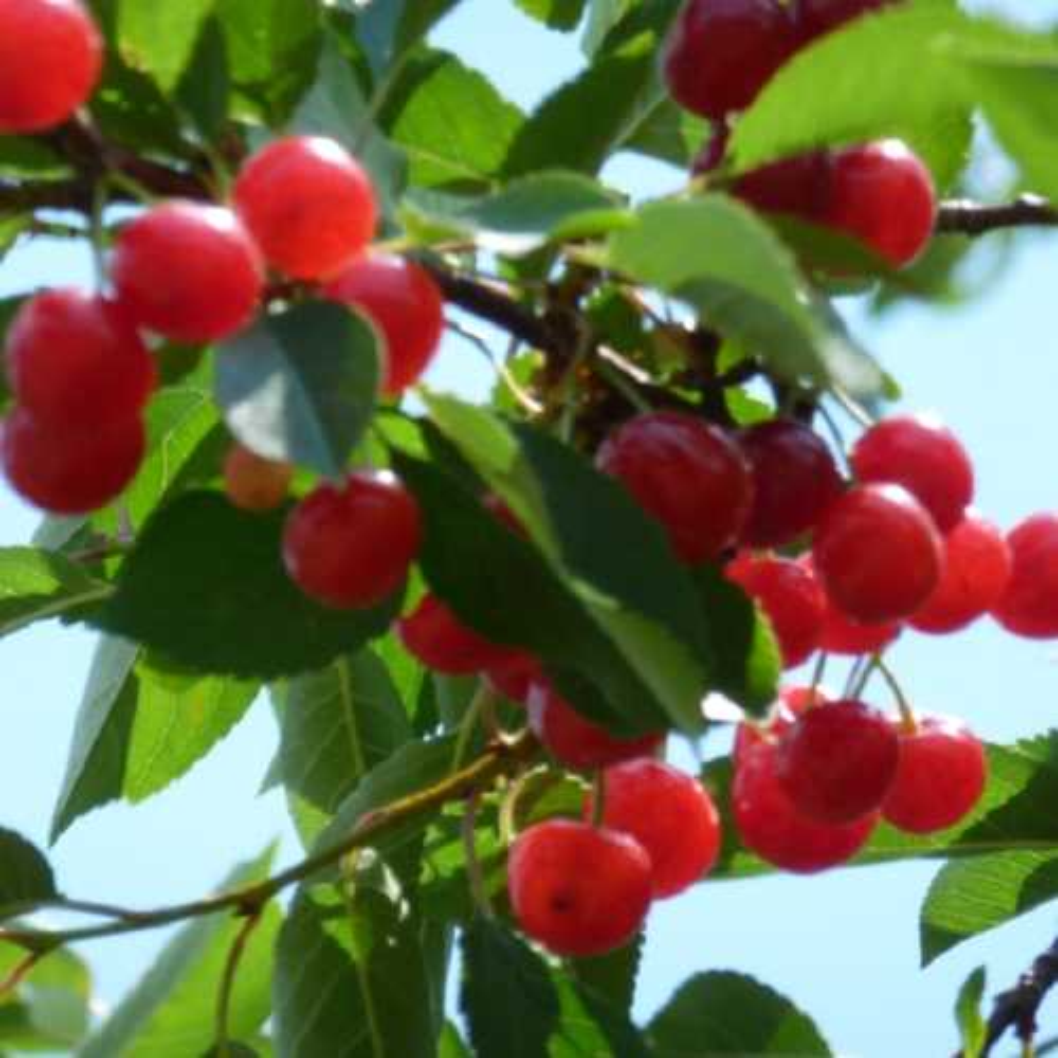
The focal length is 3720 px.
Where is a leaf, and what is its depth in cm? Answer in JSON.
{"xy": [301, 386], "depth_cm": 42.5}
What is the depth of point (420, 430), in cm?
50.0
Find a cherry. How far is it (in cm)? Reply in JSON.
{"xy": [682, 479], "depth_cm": 45.6}
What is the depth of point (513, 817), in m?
0.599
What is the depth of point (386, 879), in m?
0.622
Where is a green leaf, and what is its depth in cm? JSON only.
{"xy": [227, 595], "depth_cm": 50.1}
